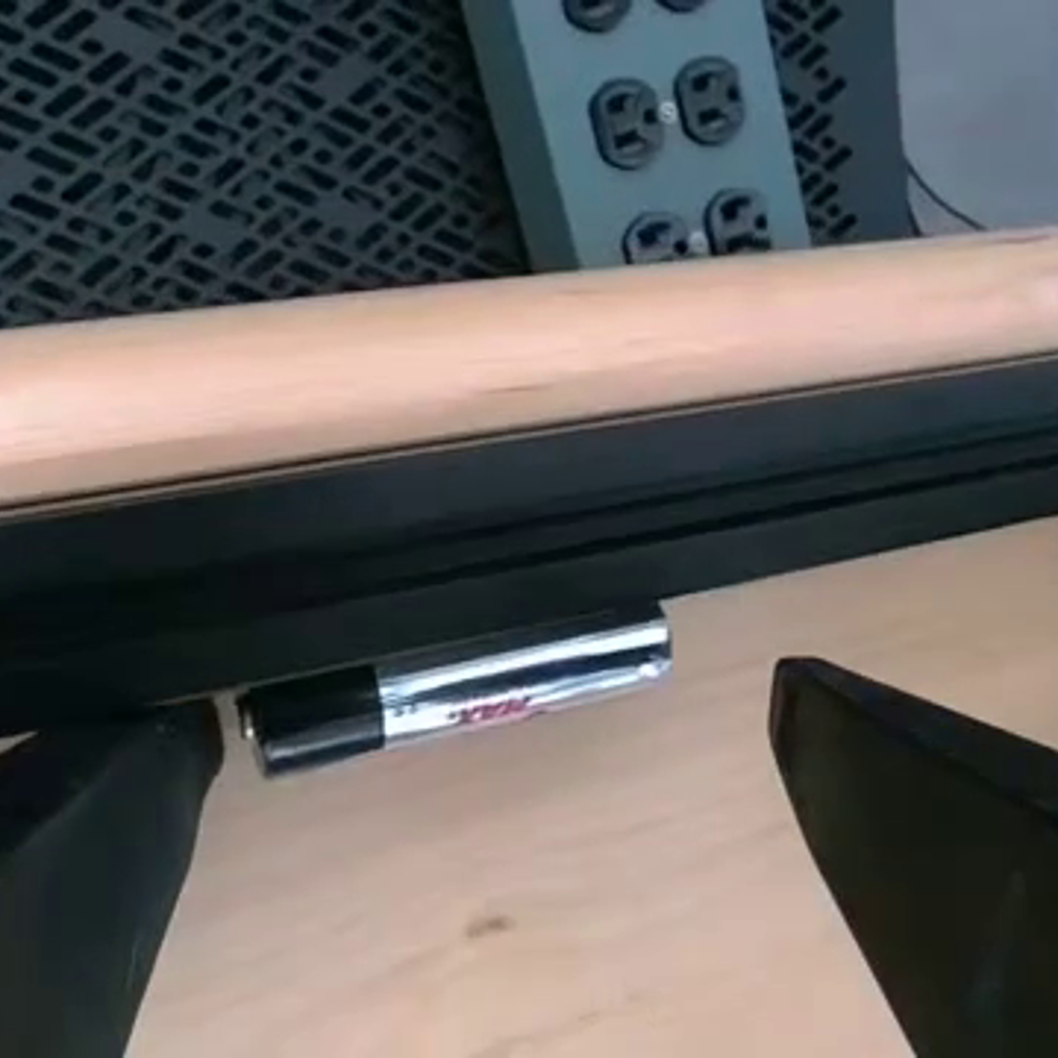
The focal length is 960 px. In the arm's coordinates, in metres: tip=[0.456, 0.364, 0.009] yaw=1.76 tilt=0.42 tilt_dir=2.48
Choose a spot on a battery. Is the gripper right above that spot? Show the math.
Battery: at (439, 692)
Where the gripper would land: (487, 706)
Gap right in the picture ≈ -0.007 m
Gap up in the picture ≈ 0.003 m
Picture right, in the arm's axes = (cos(yaw), sin(yaw)) = (cos(1.76), sin(1.76)) = (-0.188, 0.982)
Picture up, in the arm's axes = (-sin(yaw), cos(yaw)) = (-0.982, -0.188)
Move = gap right × picture right + gap up × picture up = -0.007 × (-0.188, 0.982) + 0.003 × (-0.982, -0.188) = (-0.002, -0.007) m
Goal = tip + move = (0.456, 0.364) + (-0.002, -0.007) = (0.454, 0.357) m
Length of the move = √((-0.002)² + (-0.007)²) = 0.007 m
Lined up (within 0.02 m)? 0.007 < 0.02, so yes
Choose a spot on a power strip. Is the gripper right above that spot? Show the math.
Power strip: at (630, 83)
Where the gripper would land: (487, 706)
Gap right in the picture ≈ 0.031 m
Gap up in the picture ≈ 0.081 m
Picture right, in the arm's axes = (cos(yaw), sin(yaw)) = (cos(1.76), sin(1.76)) = (-0.188, 0.982)
Picture up, in the arm's axes = (-sin(yaw), cos(yaw)) = (-0.982, -0.188)
Move = gap right × picture right + gap up × picture up = 0.031 × (-0.188, 0.982) + 0.081 × (-0.982, -0.188) = (-0.085, 0.015) m
Goal = tip + move = (0.456, 0.364) + (-0.085, 0.015) = (0.371, 0.379) m
Length of the move = √((-0.085)² + 0.015²) = 0.086 m
Lined up (within 0.02 m)? 0.086 ≥ 0.02, so no
